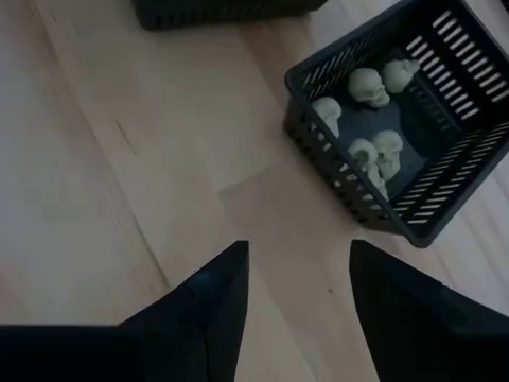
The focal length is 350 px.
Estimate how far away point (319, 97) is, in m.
0.23
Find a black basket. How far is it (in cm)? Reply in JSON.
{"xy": [469, 105], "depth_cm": 25.6}
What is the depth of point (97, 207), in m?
0.18
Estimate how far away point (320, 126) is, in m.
0.18
